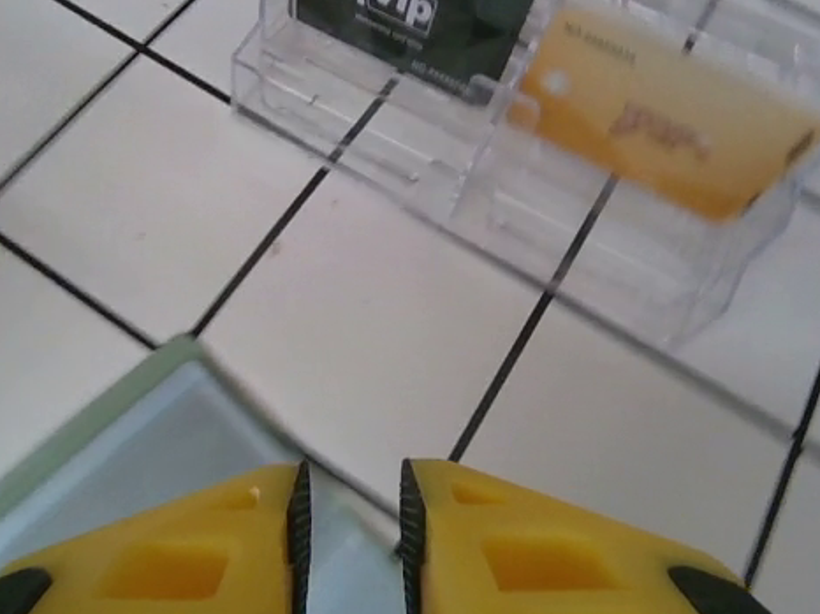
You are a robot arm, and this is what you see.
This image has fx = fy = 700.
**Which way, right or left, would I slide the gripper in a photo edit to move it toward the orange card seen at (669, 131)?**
right

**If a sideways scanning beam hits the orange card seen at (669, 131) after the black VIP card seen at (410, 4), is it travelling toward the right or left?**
right

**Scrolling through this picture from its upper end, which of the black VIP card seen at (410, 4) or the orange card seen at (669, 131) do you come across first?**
the black VIP card

